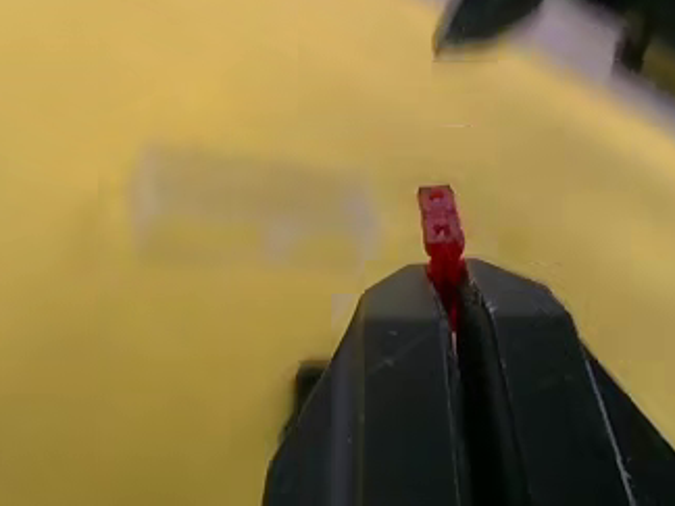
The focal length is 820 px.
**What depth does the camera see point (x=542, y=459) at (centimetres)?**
~6.2 centimetres

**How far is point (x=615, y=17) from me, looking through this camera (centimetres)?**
~23.2 centimetres

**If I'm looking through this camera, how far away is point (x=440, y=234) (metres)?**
~0.094 metres

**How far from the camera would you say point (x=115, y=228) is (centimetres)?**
~30.0 centimetres

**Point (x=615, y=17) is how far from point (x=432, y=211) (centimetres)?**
~16.2 centimetres

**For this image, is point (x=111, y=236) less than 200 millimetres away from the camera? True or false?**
false

